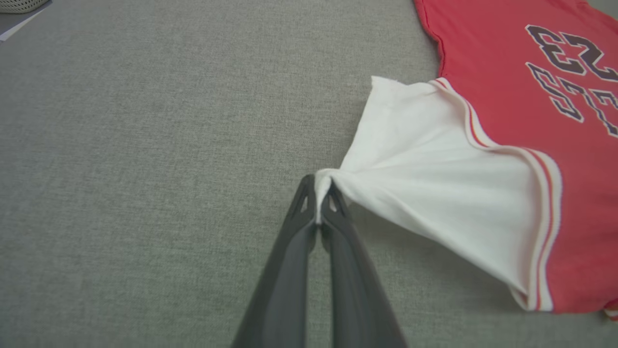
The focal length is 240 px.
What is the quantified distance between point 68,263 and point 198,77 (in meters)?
0.134

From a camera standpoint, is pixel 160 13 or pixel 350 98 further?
pixel 160 13

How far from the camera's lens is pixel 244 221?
0.418ft

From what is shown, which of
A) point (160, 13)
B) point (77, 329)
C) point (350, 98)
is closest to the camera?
point (77, 329)

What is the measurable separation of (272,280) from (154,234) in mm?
96

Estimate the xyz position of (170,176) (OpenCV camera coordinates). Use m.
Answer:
(-0.079, 0.006, 0.135)

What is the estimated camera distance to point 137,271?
0.378 ft

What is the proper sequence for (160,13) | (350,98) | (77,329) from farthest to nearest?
1. (160,13)
2. (350,98)
3. (77,329)

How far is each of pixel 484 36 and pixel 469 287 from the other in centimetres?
22.6

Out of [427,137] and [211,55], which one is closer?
[427,137]

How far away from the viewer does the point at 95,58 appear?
17.6 centimetres

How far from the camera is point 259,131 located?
150 mm

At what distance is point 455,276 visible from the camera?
0.404ft

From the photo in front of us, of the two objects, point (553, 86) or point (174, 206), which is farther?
point (553, 86)

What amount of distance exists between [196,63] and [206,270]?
0.146 metres

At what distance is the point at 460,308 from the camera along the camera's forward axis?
0.385 feet

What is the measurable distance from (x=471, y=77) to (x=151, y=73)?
0.247 metres

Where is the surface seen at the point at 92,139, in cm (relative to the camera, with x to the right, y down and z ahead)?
(-13.4, -1.7, 14.2)

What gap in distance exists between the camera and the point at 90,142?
5.56 inches

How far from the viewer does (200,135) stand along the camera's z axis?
147 millimetres

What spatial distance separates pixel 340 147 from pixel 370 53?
9.6cm

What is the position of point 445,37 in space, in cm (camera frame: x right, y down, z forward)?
(12.4, -11.5, 20.5)

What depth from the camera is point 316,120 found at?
0.513 feet
